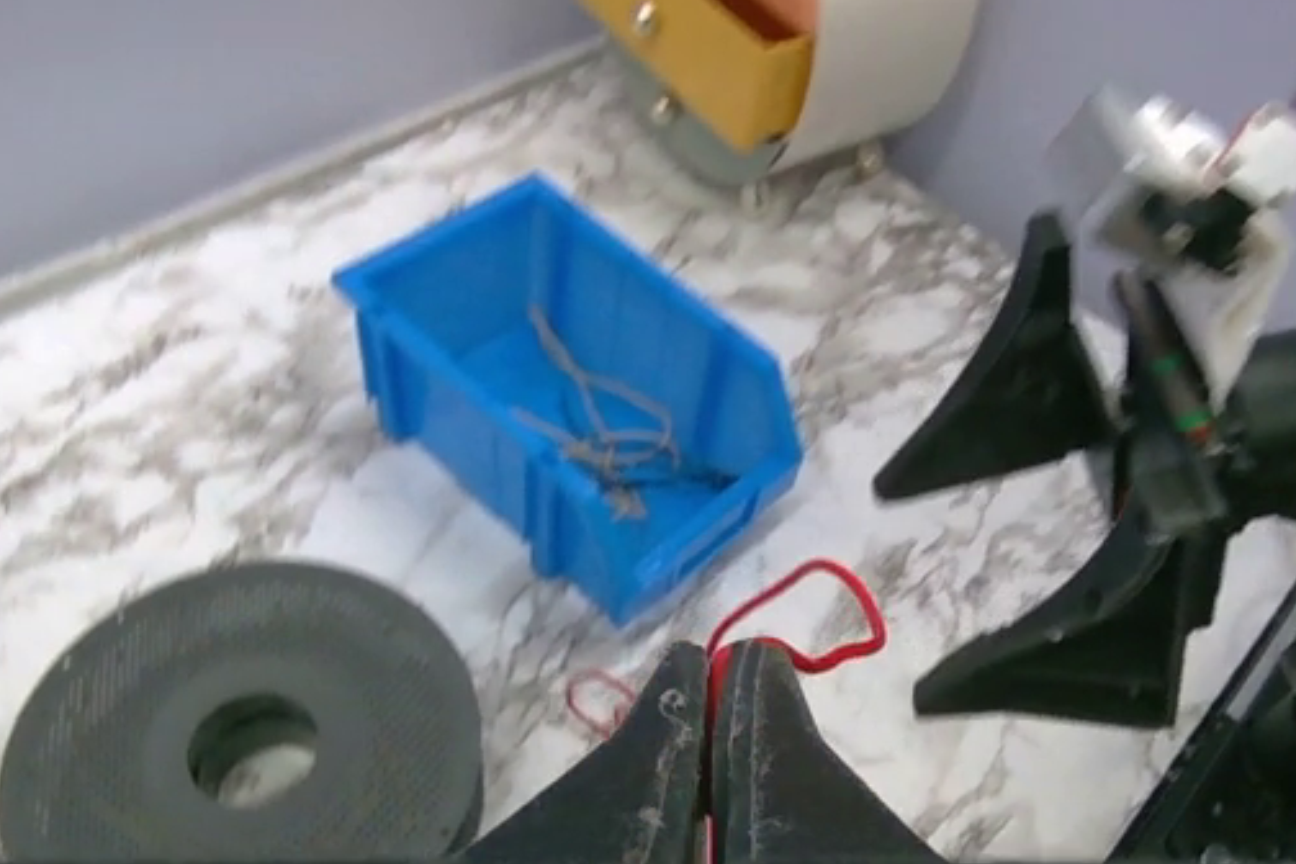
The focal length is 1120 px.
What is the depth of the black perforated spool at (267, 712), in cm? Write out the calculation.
True size ≈ 19.5 cm
Edges: (21, 712), (477, 712)
Apparent size = 477 − 21 = 456 px
Distance from the camera = focal length × true size ÷ apparent size = 1120 × 19.5 ÷ 456 = 47.9 cm
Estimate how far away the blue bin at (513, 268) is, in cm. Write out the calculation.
True size ≈ 25.3 cm
Edges: (409, 239), (735, 537)
Apparent size = √((735 − 409)² + (537 − 239)²) = 442 px
Distance from the camera = focal length × true size ÷ apparent size = 1120 × 25.3 ÷ 442 = 64.1 cm
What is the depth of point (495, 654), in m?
0.620
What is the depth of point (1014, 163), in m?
0.912
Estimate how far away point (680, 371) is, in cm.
68.3
